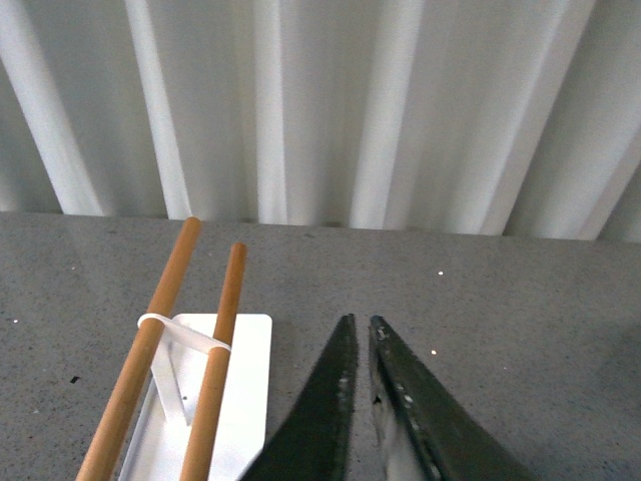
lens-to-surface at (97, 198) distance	578 mm
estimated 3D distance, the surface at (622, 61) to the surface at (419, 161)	262 mm
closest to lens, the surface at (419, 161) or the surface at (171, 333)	The surface at (171, 333)
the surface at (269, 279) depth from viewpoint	506 mm
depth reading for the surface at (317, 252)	562 mm
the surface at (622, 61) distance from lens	479 mm
